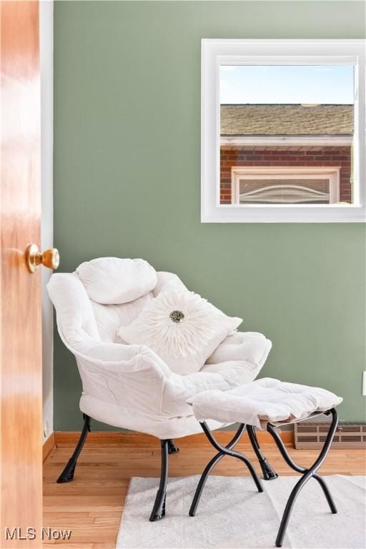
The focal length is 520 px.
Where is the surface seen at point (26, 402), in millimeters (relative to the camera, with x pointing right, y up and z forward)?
(-318, -261, 1066)

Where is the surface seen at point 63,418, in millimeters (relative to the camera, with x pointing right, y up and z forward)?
(-706, -855, 3107)

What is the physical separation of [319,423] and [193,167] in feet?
5.53

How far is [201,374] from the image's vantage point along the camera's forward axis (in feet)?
7.59

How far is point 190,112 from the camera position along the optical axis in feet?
10.3

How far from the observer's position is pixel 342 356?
3.15 meters

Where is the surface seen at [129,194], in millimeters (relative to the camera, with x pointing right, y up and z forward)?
(-325, 485, 3156)

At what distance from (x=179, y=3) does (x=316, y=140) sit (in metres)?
1.16

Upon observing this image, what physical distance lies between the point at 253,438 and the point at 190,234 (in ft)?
4.29

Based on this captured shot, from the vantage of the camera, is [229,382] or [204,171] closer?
[229,382]

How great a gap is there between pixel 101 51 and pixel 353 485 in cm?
275

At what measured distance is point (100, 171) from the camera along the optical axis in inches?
124

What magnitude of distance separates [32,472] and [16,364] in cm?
27

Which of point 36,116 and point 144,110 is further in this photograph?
point 144,110

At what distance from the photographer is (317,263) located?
3158 mm

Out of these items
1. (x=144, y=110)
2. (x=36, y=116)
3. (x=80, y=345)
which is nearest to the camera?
(x=36, y=116)

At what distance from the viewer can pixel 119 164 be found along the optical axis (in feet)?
10.3

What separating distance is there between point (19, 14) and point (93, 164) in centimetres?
212

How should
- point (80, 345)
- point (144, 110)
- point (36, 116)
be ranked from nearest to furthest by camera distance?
point (36, 116)
point (80, 345)
point (144, 110)

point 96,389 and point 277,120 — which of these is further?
point 277,120

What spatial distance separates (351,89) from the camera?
10.7 ft

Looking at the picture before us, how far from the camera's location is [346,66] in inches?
128

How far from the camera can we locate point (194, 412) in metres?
1.97
